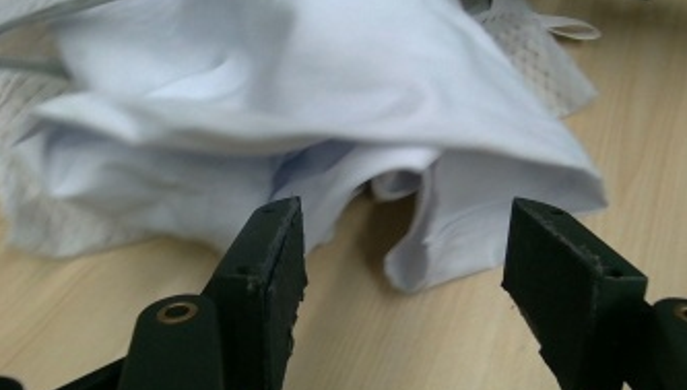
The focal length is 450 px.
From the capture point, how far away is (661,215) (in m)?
0.207

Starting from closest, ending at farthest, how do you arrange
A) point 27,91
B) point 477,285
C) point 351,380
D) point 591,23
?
point 351,380 → point 477,285 → point 27,91 → point 591,23

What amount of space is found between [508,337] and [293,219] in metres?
0.124

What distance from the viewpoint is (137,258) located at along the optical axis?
0.178m

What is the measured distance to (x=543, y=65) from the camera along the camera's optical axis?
0.243m

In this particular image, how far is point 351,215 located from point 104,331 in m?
0.103

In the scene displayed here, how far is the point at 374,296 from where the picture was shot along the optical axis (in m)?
0.178

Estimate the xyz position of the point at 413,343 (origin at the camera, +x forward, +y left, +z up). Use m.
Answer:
(0.170, -0.027, -0.057)

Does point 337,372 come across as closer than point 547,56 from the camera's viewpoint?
Yes

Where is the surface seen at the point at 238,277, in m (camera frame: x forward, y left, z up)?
(0.069, 0.016, -0.013)

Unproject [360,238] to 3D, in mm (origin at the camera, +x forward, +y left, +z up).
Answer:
(190, -7, -18)

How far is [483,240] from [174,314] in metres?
0.142

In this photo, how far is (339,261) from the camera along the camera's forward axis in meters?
0.184

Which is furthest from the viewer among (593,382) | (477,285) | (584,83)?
(584,83)

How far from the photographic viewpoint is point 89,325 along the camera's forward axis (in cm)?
16.5

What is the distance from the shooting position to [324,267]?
183 millimetres

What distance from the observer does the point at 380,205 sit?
19.8 cm

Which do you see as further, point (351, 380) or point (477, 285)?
point (477, 285)

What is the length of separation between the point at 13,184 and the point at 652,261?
27.5 cm

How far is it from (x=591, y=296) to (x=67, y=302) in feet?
0.572

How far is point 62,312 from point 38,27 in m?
0.139

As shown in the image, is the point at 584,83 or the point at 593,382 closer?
the point at 593,382

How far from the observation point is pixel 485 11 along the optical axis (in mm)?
248
